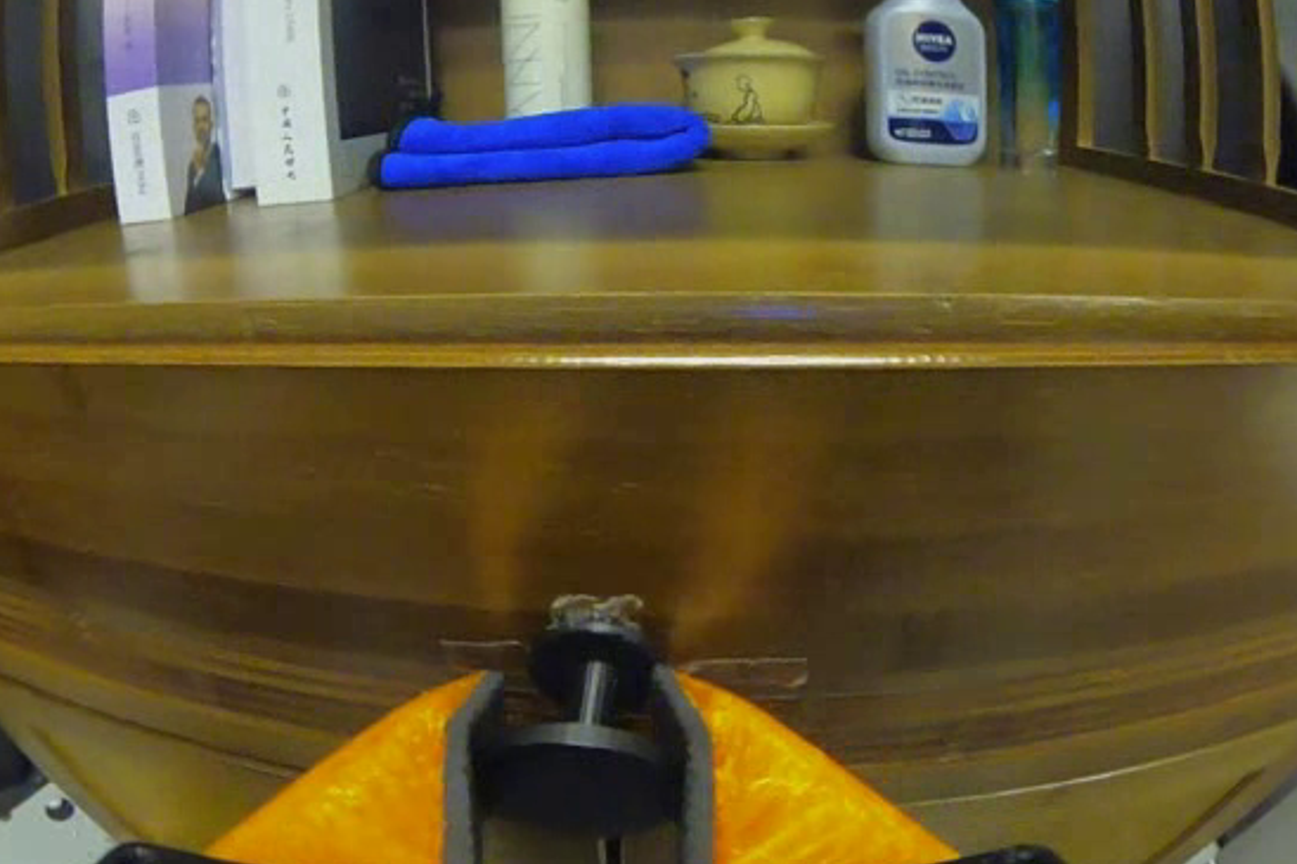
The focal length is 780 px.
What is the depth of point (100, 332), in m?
0.14
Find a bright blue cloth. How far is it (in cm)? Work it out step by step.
Pixel: (628, 155)
Edges: (385, 155), (707, 135)
Size in the image = sqrt((707 - 385)**2 + (155 - 135)**2) = 323 px
Physical size ~ 12.7 cm
Distance from the camera = focal length * physical size / size in the image = 780 * 12.7 / 323 = 30.7 cm
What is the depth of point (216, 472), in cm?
13.8
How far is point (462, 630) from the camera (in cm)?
14.5
